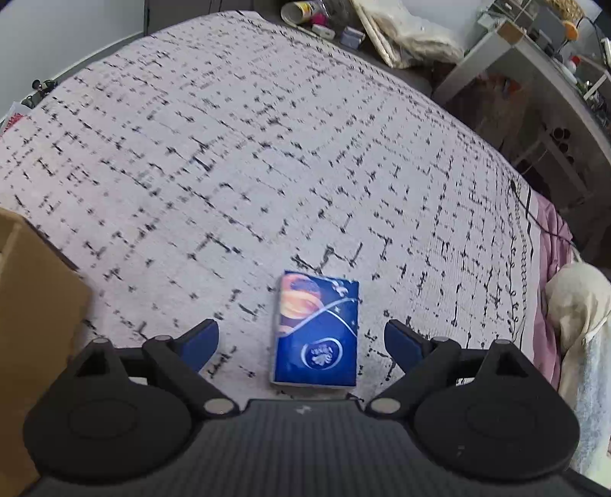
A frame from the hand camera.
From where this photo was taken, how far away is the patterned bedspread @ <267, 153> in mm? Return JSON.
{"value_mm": 245}

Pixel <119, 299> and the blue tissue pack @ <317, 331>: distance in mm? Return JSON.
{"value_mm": 133}

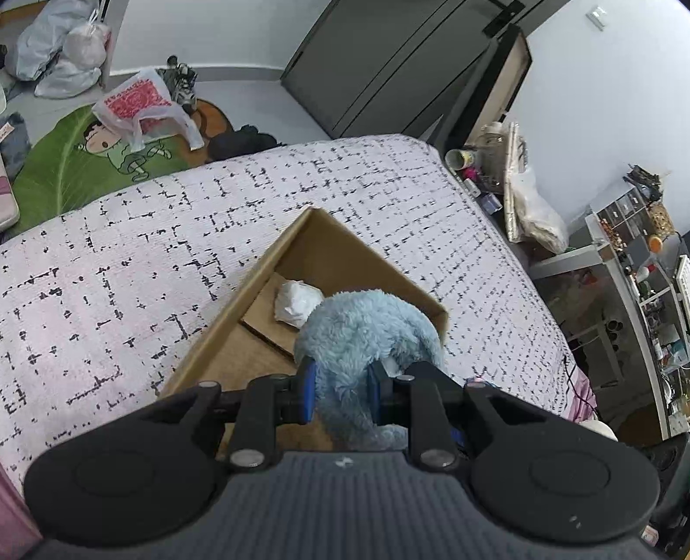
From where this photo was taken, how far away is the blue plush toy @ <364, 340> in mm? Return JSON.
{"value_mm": 142}

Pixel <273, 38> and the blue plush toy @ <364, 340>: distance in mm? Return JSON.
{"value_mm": 1538}

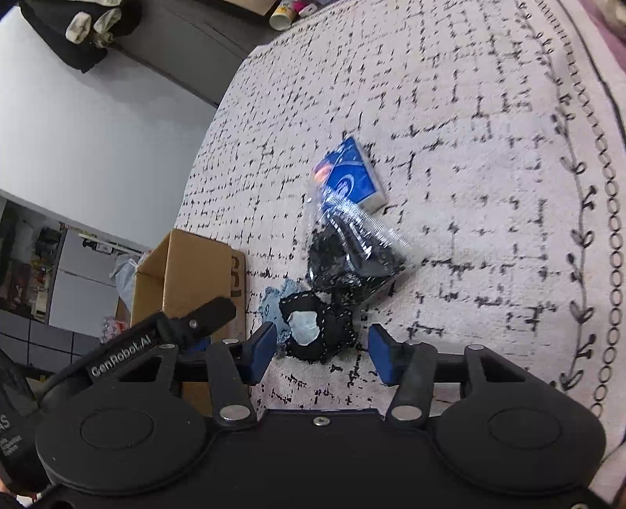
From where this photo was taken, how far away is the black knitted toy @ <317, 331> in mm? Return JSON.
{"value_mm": 202}

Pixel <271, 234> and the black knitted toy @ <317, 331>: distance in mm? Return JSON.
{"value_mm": 142}

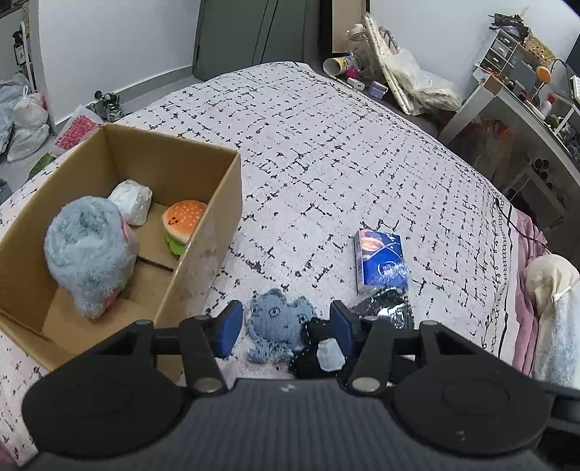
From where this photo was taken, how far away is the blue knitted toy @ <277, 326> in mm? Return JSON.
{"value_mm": 209}

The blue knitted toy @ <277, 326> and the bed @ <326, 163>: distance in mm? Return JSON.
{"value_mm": 248}

